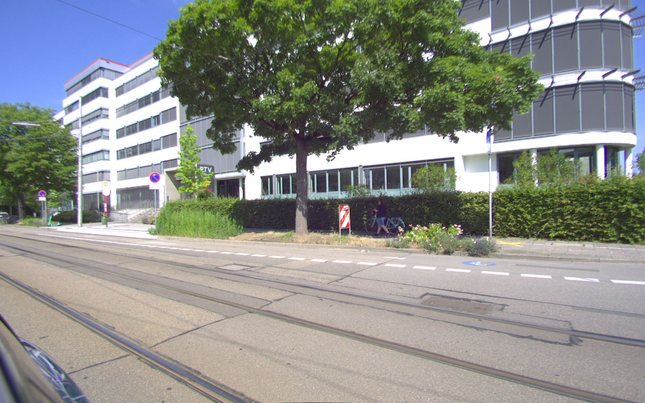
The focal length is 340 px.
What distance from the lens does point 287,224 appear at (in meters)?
18.6

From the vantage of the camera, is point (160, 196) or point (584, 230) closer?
point (584, 230)

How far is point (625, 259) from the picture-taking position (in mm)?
7608

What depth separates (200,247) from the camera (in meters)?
12.5

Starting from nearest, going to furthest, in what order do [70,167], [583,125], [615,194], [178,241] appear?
[615,194], [178,241], [583,125], [70,167]

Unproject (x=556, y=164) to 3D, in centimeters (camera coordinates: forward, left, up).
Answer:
(1463, -1043, 151)

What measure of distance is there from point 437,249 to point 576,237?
195 inches

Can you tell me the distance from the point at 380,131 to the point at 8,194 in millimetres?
50181

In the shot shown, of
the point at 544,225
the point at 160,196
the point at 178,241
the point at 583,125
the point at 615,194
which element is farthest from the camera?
the point at 160,196

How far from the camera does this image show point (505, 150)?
1947cm

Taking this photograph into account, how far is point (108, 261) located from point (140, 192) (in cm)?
4122

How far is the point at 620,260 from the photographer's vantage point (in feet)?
25.0

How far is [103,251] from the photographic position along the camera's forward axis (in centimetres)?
1200

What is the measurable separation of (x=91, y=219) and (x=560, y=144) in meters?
42.2

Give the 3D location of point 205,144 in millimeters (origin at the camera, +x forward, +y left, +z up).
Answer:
(35857, 12014, 5804)

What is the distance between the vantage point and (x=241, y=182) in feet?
110

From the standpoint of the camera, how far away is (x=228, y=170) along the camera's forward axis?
110 ft

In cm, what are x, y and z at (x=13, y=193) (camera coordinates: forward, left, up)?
(4153, 3761, 82)

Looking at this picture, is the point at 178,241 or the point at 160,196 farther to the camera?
the point at 160,196

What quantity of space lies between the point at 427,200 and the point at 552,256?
5.68 m

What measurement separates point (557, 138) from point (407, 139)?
8.25 metres

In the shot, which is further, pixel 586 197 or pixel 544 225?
pixel 544 225

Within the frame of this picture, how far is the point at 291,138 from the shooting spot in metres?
14.4
